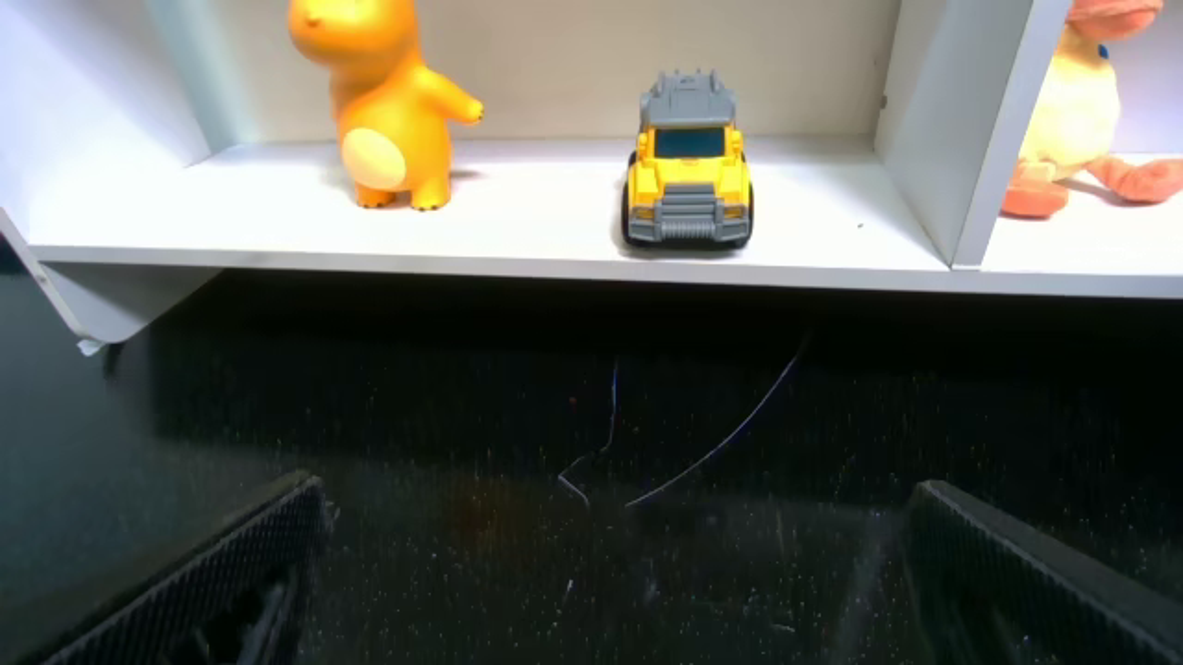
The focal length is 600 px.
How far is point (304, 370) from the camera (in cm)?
39.4
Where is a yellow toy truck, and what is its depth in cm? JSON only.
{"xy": [688, 209], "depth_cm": 26.9}
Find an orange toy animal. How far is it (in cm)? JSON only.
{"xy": [396, 102], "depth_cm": 32.6}
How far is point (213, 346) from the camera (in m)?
0.43
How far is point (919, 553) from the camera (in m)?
0.09
